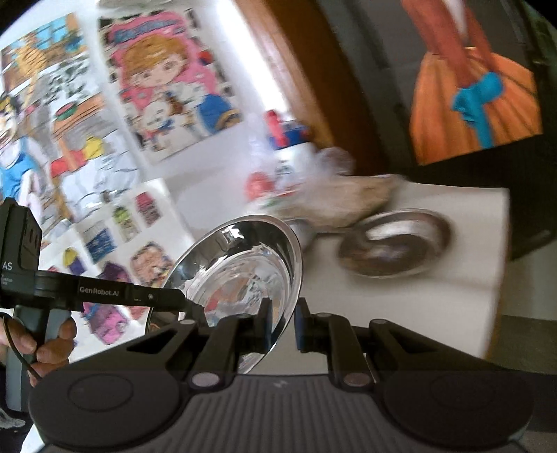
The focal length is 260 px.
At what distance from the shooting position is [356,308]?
0.274m

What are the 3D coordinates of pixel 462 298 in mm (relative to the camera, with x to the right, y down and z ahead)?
(178, 55, 205)

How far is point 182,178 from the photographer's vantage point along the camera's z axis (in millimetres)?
492

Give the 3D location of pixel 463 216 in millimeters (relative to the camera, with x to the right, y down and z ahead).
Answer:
(263, -37, 304)

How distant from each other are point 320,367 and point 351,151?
1.788 ft

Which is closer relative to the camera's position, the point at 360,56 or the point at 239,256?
the point at 239,256

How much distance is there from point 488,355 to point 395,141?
70.2 centimetres

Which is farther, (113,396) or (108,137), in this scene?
(108,137)

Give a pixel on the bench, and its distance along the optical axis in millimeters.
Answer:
(400, 296), 255 millimeters

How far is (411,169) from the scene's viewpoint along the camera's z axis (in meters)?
0.735

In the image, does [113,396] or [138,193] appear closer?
[113,396]

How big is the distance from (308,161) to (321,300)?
0.346 metres

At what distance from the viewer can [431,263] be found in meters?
0.270

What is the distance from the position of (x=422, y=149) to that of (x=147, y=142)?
76.2cm

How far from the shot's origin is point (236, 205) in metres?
0.581

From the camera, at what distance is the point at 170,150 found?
467 mm

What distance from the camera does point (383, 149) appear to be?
71.9 centimetres

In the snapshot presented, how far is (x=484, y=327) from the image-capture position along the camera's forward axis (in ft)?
0.548
